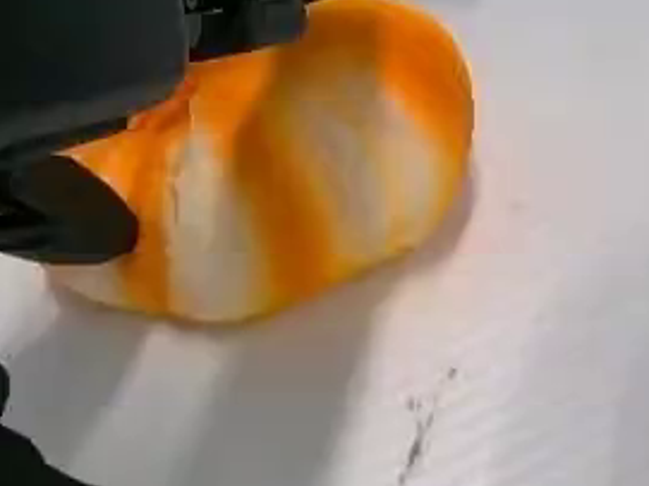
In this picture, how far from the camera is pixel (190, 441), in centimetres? 19 centimetres
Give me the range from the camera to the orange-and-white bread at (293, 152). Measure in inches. 7 inches
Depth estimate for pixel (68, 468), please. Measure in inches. 7 inches
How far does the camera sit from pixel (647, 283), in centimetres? 21 centimetres
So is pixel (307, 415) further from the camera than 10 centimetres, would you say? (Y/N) Y
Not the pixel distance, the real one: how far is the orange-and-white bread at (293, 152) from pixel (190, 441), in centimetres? 6 centimetres
